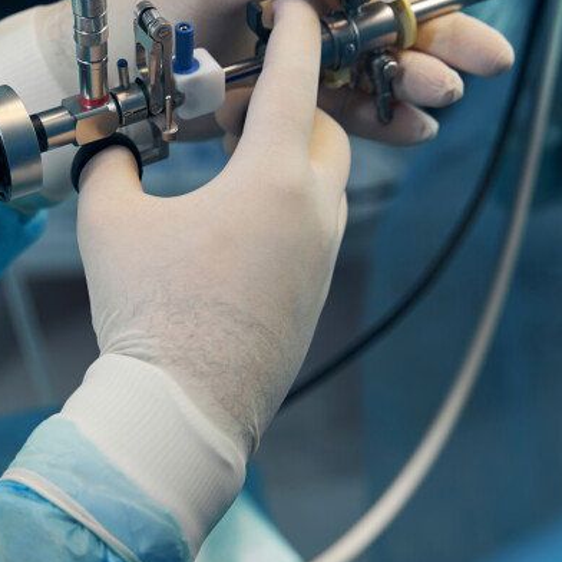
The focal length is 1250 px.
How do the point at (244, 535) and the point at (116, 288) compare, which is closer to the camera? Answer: The point at (116, 288).
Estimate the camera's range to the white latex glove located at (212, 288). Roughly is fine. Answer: 0.50 m.
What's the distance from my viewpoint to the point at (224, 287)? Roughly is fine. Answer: 0.50 m.
